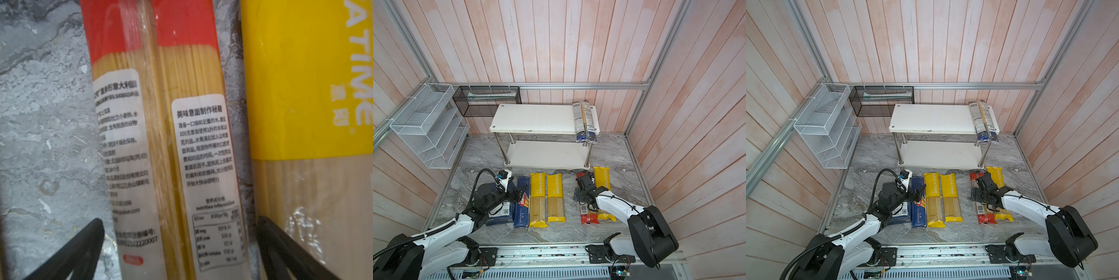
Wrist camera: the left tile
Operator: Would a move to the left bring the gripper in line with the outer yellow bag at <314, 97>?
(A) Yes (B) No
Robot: B
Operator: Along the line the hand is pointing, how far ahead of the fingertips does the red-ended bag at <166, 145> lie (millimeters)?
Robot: 15 mm
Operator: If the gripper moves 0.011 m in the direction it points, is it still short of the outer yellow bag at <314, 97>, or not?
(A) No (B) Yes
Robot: B
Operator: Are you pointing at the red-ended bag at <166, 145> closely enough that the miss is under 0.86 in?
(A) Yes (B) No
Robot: B
